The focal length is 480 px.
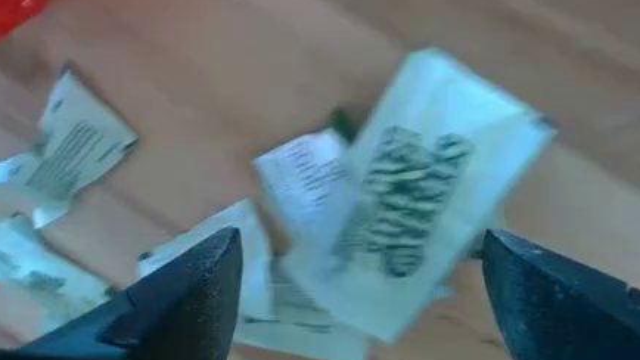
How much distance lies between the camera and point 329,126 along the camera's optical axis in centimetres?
11.6

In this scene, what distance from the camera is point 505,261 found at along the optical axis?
95 millimetres

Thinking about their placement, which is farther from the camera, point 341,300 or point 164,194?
point 164,194

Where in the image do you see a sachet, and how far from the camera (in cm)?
(412,217), 10.5 cm

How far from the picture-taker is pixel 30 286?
18.8 cm

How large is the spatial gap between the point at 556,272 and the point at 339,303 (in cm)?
5.6

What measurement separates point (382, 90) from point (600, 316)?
0.205 ft

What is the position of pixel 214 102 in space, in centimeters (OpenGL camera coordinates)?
(-2.8, 2.1, -12.7)

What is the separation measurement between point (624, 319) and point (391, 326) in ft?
0.203

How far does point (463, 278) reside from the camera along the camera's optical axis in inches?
4.96

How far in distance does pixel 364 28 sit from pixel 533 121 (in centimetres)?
4.0

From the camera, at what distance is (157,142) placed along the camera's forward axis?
14.1cm

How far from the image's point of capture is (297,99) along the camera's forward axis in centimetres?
11.8

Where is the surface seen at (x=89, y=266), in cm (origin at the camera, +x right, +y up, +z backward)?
(-8.8, -3.3, -18.4)

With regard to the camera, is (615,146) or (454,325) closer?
(615,146)

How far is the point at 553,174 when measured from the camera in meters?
0.104

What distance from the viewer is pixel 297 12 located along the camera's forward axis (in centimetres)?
10.7

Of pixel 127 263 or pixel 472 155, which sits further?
pixel 127 263
